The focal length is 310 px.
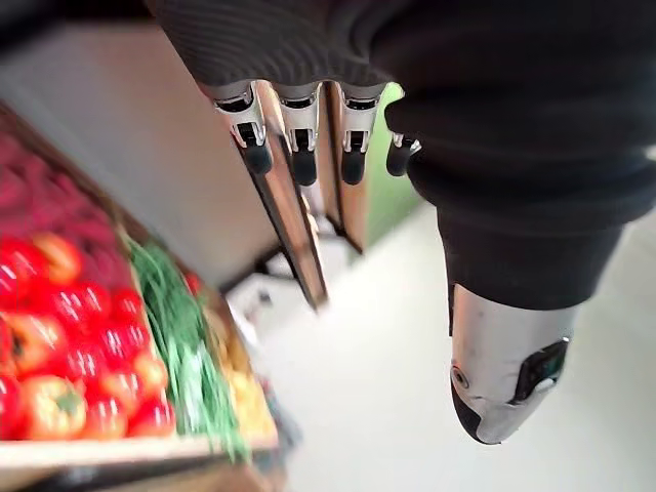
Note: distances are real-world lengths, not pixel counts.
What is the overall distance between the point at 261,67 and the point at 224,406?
0.583 m

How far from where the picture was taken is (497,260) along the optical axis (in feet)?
0.221

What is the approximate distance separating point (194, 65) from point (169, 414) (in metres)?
0.404

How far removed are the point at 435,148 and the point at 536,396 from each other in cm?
8.2

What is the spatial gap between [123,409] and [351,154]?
33.2 centimetres

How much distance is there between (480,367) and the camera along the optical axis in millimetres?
92

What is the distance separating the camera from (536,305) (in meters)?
0.070

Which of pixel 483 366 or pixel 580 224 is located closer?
pixel 580 224

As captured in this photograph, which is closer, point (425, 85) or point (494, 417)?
point (425, 85)

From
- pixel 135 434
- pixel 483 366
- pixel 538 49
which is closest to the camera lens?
pixel 538 49

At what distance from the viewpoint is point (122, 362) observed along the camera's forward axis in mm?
331

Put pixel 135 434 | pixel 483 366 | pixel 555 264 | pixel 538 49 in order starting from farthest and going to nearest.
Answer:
pixel 135 434 → pixel 483 366 → pixel 555 264 → pixel 538 49

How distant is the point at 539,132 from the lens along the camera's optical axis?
48 millimetres

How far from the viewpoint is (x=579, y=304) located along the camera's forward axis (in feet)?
0.235

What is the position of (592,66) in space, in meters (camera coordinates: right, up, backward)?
(0.034, 0.025, -0.041)

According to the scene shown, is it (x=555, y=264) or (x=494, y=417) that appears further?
(x=494, y=417)

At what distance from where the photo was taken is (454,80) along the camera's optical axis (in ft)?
0.170

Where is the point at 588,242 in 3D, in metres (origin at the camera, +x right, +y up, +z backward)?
(0.049, 0.003, -0.060)

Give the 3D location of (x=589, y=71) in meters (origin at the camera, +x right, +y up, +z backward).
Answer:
(0.034, 0.025, -0.041)

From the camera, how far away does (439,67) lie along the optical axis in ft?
0.171

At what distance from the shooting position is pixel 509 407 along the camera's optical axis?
9.8cm

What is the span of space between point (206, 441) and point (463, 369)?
0.458 meters

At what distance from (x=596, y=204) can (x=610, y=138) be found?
1.2 cm
